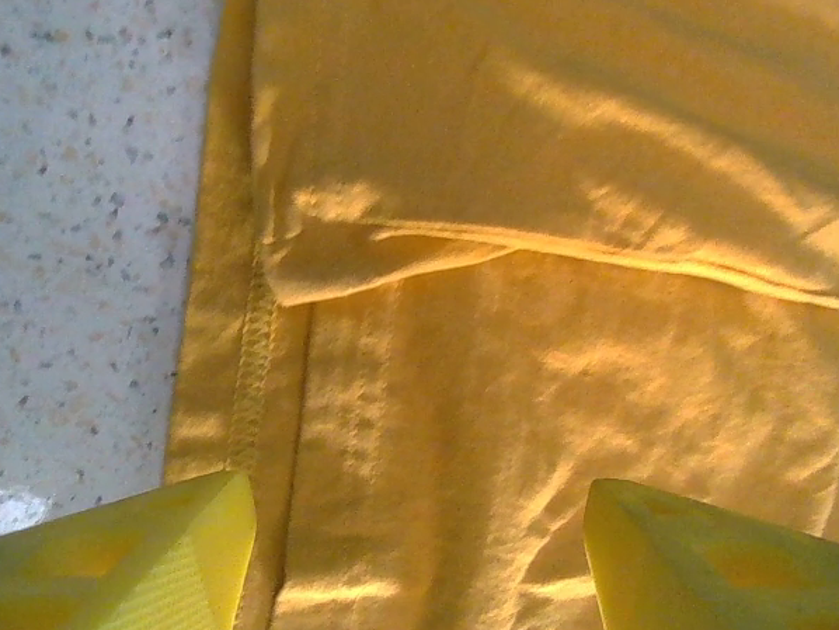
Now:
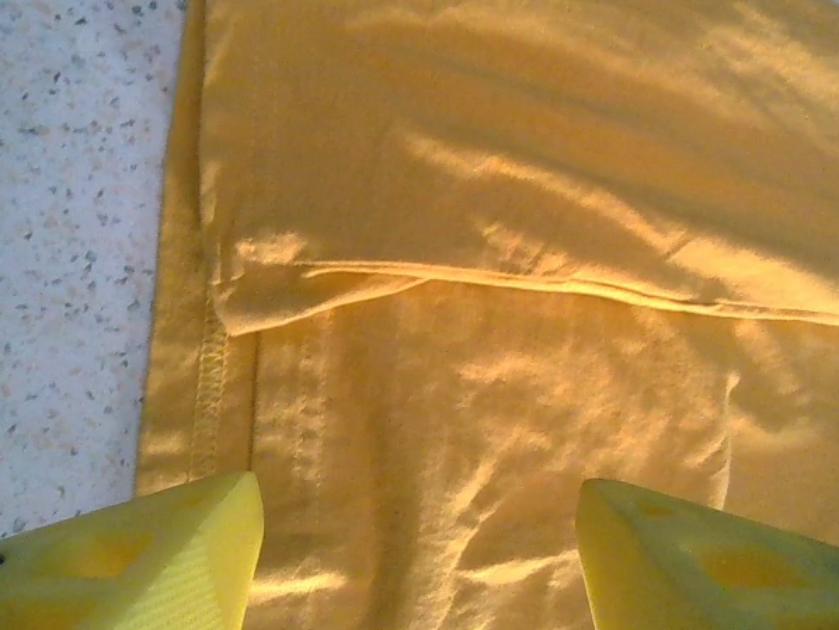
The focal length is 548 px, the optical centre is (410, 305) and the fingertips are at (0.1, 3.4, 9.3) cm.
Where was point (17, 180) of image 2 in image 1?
[29, 99]
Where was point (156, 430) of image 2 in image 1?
[189, 410]
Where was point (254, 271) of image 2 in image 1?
[314, 228]
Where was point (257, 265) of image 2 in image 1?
[317, 222]
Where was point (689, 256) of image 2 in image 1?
[829, 237]
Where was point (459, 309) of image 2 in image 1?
[548, 286]
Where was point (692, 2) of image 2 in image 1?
out of view
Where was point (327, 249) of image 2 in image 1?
[403, 206]
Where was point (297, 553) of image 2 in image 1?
[345, 558]
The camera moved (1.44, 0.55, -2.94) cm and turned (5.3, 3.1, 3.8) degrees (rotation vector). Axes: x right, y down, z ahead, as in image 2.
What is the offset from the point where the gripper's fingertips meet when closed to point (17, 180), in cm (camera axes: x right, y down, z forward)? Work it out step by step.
In image 1: (29, 99)
Lens distortion: small
Corrected for the turn = (29, 99) rotated by (-5.3, -3.1, -3.8) degrees = (-16, 175)
Disparity in x = -16 − 17 = -33 px
Pixels from centre = -16 − 410 = -426 px
Depth = (focal length × move right − pixels from centre × move ahead) ÷ disparity = (548 × 1.44 − (-426) × (-2.94)) ÷ (-33) = (789.12 − 1252.44) ÷ (-33) = -463.32 ÷ (-33) = 14.0 cm
Right of the camera ≈ -10.2 cm
Down from the camera ≈ -3.2 cm
From the fingertips = (right, down, depth) − fingertips = (-10.2, -3.2, 14.0) − (0.1, 3.4, 9.3) = (-10.3, -6.6, 4.7) cm
Between the fingers? no
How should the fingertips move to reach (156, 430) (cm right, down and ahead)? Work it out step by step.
In image 1: (189, 410)
Lens distortion: small
Corrected for the turn = (189, 410) rotated by (-5.3, -3.1, -3.8) degrees = (157, 483)
Disparity in y = 483 − 430 = 53 px
Pixels from centre = 483 − 305 = 178 px
Depth = (focal length × move down − pixels from centre × move ahead) ÷ disparity = (548 × 0.55 − 178 × (-2.94)) ÷ 53 = (301.4 − (-523.32)) ÷ 53 = 824.72 ÷ 53 = 15.6 cm
Right of the camera = (x − centre x) × depth ÷ focal length = (156 − 410) × 15.6 ÷ 548 = -7.2 cm
Down from the camera = (y − centre y) × depth ÷ focal length = (430 − 305) × 15.6 ÷ 548 = 3.6 cm
From the fingertips = (right, down, depth) − fingertips = (-7.2, 3.6, 15.6) − (0.1, 3.4, 9.3) = (-7.3, 0.2, 6.3) cm
Between the fingers? no
